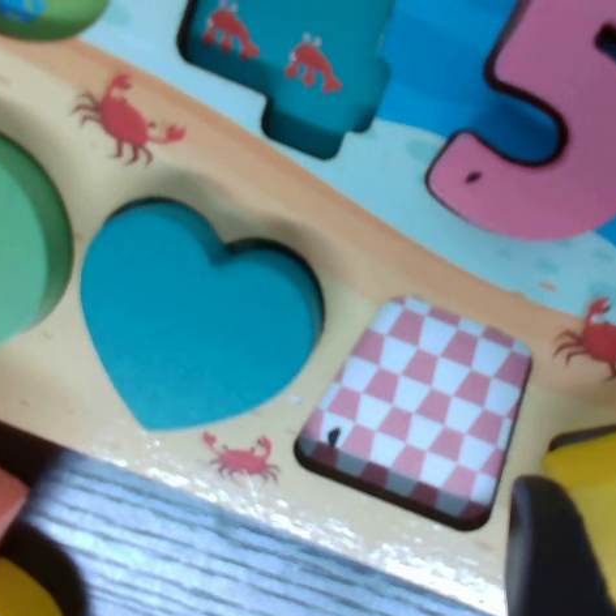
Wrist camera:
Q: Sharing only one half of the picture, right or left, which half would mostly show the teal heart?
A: left
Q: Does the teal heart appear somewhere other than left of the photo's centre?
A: no
